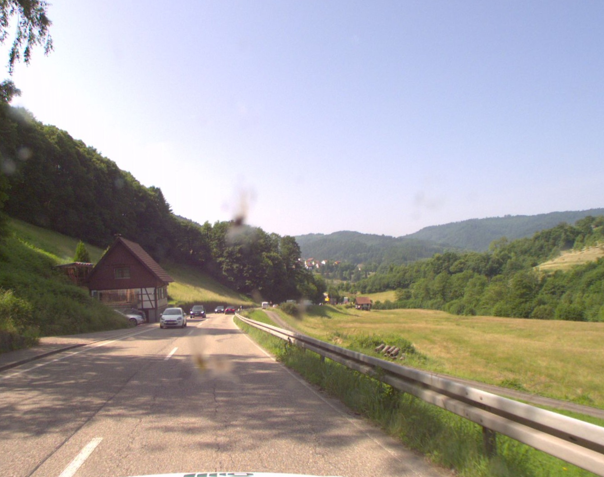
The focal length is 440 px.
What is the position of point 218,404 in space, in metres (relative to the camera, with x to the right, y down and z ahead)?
(-1.33, 2.57, 6.52)

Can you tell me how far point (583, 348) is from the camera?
2907 inches

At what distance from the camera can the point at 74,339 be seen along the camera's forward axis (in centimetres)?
1872

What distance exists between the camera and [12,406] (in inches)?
230

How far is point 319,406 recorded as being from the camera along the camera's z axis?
6.63 m

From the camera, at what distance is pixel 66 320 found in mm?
22302

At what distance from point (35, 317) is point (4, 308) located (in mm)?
1808

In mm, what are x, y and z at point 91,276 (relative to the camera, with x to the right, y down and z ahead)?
(-20724, 3447, 39885)

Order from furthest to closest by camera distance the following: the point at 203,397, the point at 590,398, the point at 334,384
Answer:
the point at 590,398, the point at 334,384, the point at 203,397

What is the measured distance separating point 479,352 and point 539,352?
8182 mm

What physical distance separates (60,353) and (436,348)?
77.6 metres

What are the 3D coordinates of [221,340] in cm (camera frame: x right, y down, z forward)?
(-369, 449, 1894)

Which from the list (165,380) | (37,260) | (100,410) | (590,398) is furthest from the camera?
(590,398)

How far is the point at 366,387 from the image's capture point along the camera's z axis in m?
6.13

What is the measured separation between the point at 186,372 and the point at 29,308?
14606 mm

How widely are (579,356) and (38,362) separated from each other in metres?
75.0

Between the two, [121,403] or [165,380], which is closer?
[121,403]

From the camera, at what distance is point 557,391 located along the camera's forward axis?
49.6 metres

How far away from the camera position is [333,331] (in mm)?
80282

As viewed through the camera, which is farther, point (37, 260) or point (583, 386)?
point (583, 386)

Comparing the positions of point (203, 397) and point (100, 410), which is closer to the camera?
point (100, 410)

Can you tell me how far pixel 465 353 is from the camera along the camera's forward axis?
75.8 m

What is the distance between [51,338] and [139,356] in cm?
875
